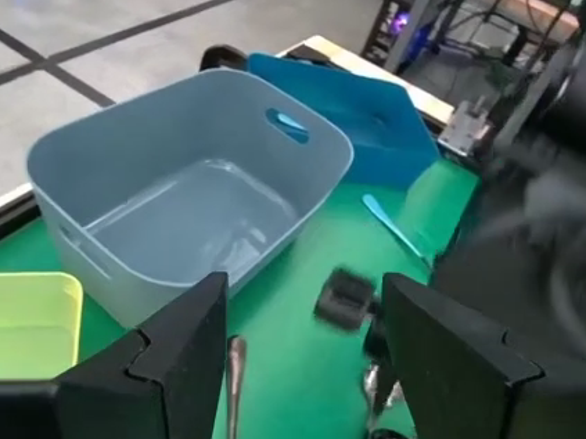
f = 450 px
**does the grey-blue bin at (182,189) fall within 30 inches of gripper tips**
yes

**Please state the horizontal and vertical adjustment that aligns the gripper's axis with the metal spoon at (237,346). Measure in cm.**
left 3.5 centimetres and down 18.8 centimetres

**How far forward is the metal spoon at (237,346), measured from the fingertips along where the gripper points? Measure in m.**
0.234 metres

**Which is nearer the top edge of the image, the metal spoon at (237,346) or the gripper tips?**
the gripper tips

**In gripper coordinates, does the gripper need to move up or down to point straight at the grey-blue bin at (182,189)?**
down

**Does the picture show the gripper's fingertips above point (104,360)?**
yes

